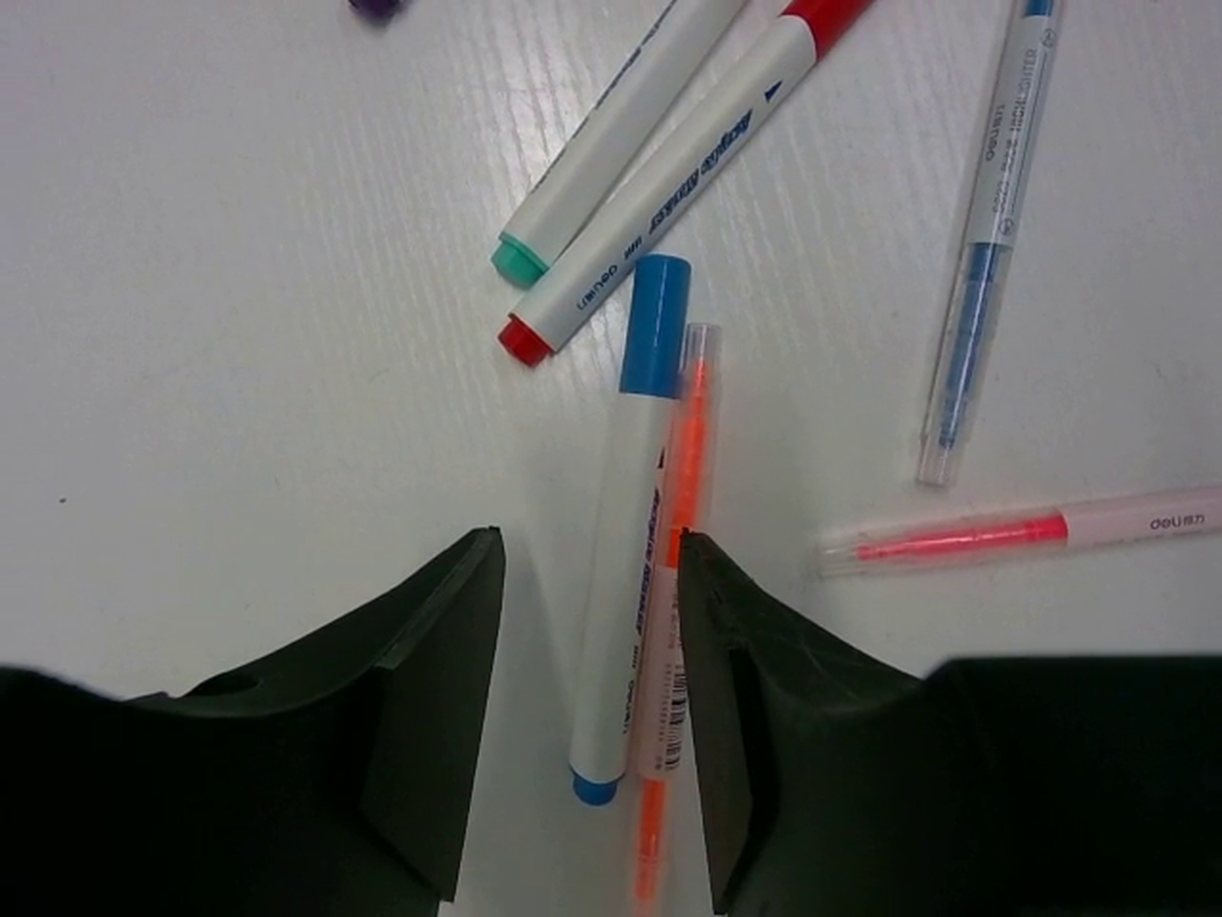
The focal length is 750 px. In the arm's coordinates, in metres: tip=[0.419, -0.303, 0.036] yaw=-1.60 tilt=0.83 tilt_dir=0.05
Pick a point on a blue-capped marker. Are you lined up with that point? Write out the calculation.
Blue-capped marker: at (631, 497)
Where the gripper would land if it went straight down: (595, 537)
Error right in the picture: about 0.009 m
Error up in the picture: about 0.009 m
Picture right, in the arm's axes = (cos(yaw), sin(yaw)) = (cos(-1.60), sin(-1.60)) = (-0.029, -1.000)
Picture up, in the arm's axes = (-sin(yaw), cos(yaw)) = (1.000, -0.029)
Move = error right * picture right + error up * picture up = 0.009 * (-0.029, -1.000) + 0.009 * (1.000, -0.029) = (0.009, -0.009) m
Goal = tip + move = (0.419, -0.303) + (0.009, -0.009) = (0.428, -0.312) m
Length of the move = sqrt(0.009^2 + (-0.009)^2) = 0.013 m
Lined up (within 0.02 m)? 0.013 < 0.02, so yes
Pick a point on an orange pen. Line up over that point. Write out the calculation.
Orange pen: at (659, 717)
Where the gripper would land if it went straight down: (595, 537)
Error right in the picture: about 0.014 m
Error up in the picture: about -0.041 m
Picture right, in the arm's axes = (cos(yaw), sin(yaw)) = (cos(-1.60), sin(-1.60)) = (-0.029, -1.000)
Picture up, in the arm's axes = (-sin(yaw), cos(yaw)) = (1.000, -0.029)
Move = error right * picture right + error up * picture up = 0.014 * (-0.029, -1.000) + (-0.041) * (1.000, -0.029) = (-0.041, -0.013) m
Goal = tip + move = (0.419, -0.303) + (-0.041, -0.013) = (0.378, -0.316) m
Length of the move = sqrt((-0.041)^2 + (-0.013)^2) = 0.043 m
Lined up to begin with (within 0.02 m)? 0.043 >= 0.02, so no
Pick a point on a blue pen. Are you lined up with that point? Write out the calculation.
Blue pen: at (1016, 109)
Where the gripper would land if it went straight down: (595, 537)
Error right in the picture: about 0.092 m
Error up in the picture: about 0.093 m
Picture right, in the arm's axes = (cos(yaw), sin(yaw)) = (cos(-1.60), sin(-1.60)) = (-0.029, -1.000)
Picture up, in the arm's axes = (-sin(yaw), cos(yaw)) = (1.000, -0.029)
Move = error right * picture right + error up * picture up = 0.092 * (-0.029, -1.000) + 0.093 * (1.000, -0.029) = (0.090, -0.095) m
Goal = tip + move = (0.419, -0.303) + (0.090, -0.095) = (0.509, -0.398) m
Length of the move = sqrt(0.090^2 + (-0.095)^2) = 0.131 m
Lined up (within 0.02 m)? 0.131 >= 0.02, so no
